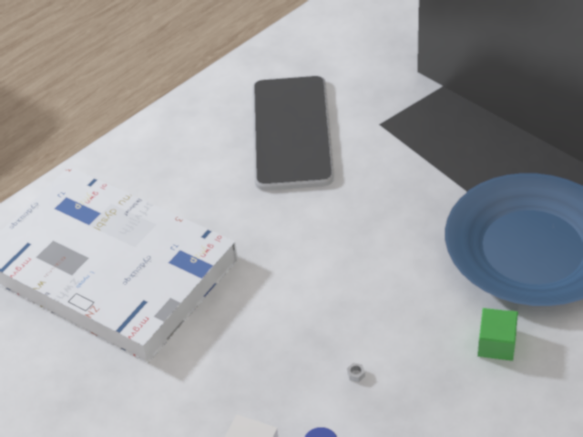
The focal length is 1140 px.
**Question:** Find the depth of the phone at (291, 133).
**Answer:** Along the camera's viewing axis, the phone at (291, 133) is 42.6 inches out.

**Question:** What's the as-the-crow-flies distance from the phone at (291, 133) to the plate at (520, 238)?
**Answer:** The straight-line distance between the phone at (291, 133) and the plate at (520, 238) is 9.6 inches.

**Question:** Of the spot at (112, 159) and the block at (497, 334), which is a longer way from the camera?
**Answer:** Of the spot at (112, 159) and the block at (497, 334), the one sitting further away is the spot at (112, 159).

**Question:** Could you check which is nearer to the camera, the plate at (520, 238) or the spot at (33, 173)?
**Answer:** The nearer to the camera, of the plate at (520, 238) and the spot at (33, 173), is the plate at (520, 238).

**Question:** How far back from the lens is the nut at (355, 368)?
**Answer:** The nut at (355, 368) has a depth from the camera of 35.4 inches.

